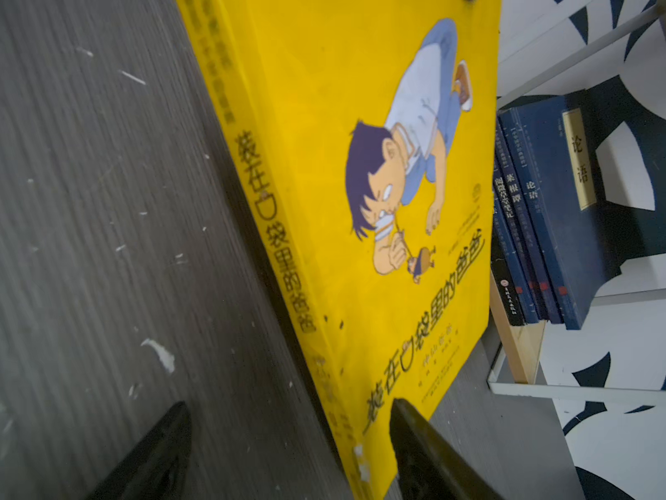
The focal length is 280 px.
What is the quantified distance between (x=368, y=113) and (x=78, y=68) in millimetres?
116

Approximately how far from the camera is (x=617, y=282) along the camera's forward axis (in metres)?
0.477

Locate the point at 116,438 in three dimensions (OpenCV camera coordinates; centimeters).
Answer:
(-7.3, 6.0, 8.4)

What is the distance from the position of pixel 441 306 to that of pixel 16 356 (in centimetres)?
18.2

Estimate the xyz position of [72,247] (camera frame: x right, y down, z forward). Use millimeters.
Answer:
(-91, -1, 86)

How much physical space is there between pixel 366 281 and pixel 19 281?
0.376 feet

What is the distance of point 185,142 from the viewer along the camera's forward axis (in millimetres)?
127

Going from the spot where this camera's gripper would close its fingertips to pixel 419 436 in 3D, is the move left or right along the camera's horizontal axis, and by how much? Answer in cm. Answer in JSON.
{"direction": "right", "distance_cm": 3.7}

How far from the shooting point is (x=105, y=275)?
0.301 ft

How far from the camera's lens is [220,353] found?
0.384ft

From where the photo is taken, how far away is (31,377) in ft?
0.237

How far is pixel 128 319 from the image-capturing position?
0.094 m

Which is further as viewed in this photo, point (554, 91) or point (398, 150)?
point (554, 91)

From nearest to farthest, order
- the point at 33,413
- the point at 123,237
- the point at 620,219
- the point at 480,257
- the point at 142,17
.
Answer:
1. the point at 33,413
2. the point at 123,237
3. the point at 142,17
4. the point at 480,257
5. the point at 620,219

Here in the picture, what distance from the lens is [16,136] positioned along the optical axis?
0.081m

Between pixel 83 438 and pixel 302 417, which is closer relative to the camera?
pixel 83 438

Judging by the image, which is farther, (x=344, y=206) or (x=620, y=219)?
(x=620, y=219)

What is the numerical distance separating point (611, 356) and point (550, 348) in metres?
0.070

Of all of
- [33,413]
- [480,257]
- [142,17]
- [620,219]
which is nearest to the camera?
[33,413]

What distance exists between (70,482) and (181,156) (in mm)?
119

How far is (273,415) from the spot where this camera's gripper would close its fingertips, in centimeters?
4.6

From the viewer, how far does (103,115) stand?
103mm

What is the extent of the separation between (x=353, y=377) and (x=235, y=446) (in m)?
0.059

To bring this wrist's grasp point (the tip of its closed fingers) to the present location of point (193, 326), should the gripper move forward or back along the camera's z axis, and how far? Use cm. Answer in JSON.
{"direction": "forward", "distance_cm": 1.9}

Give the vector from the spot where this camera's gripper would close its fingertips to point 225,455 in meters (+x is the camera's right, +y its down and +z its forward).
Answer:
(-0.030, 0.028, 0.017)

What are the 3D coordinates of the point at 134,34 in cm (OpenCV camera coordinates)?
(-9.3, -9.5, 12.0)

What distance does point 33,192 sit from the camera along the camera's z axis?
0.081 m
